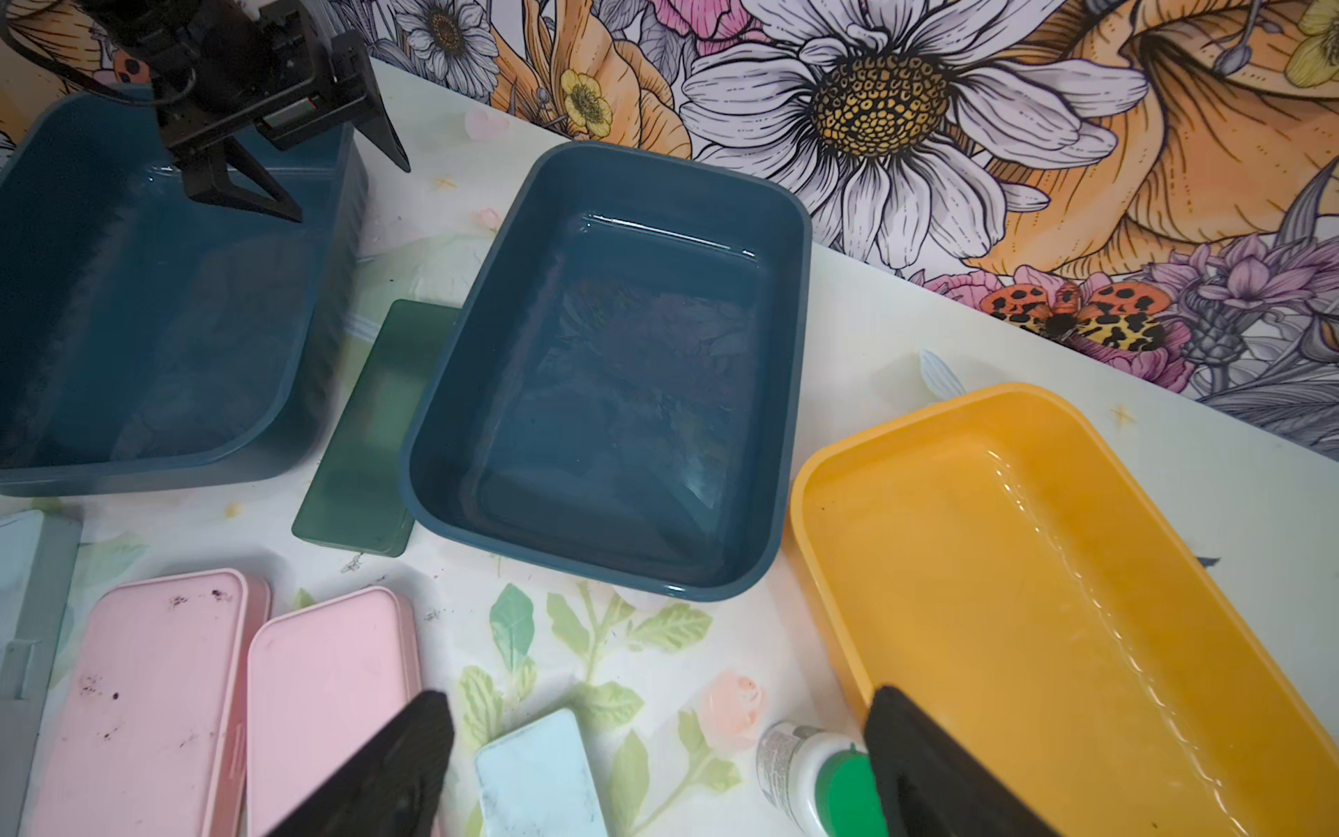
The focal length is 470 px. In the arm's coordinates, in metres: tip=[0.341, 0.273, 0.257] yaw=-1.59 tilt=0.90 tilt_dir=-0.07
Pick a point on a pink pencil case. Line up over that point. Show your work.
Pink pencil case: at (146, 768)
Going straight down, the gripper lands at: (636, 679)
Offset right in the picture ≈ -0.263 m
Offset up in the picture ≈ -0.043 m
Picture right, in the arm's axes = (cos(yaw), sin(yaw)) = (cos(-1.59), sin(-1.59)) = (-0.019, -1.000)
Picture up, in the arm's axes = (-sin(yaw), cos(yaw)) = (1.000, -0.019)
Move = offset right × picture right + offset up × picture up = -0.263 × (-0.019, -1.000) + (-0.043) × (1.000, -0.019) = (-0.038, 0.264) m
Target = tip + move = (0.341, 0.273) + (-0.038, 0.264) = (0.303, 0.537) m
Length of the move = √((-0.038)² + 0.264²) = 0.267 m
Lined up to begin with (within 0.02 m)? 0.267 ≥ 0.02, so no
